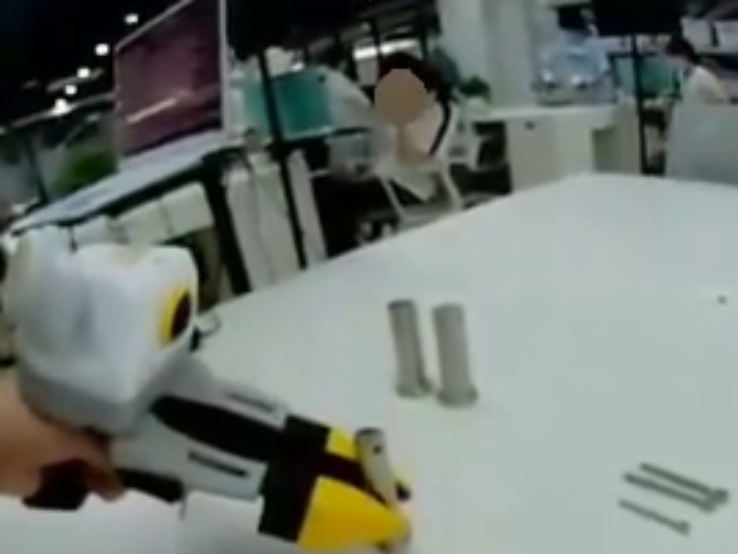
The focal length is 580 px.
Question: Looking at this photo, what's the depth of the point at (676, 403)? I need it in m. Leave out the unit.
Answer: 0.322

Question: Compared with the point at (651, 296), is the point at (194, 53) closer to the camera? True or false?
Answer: false

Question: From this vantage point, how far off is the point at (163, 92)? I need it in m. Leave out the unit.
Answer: 0.843

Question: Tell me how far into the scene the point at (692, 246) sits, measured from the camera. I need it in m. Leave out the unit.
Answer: 0.613

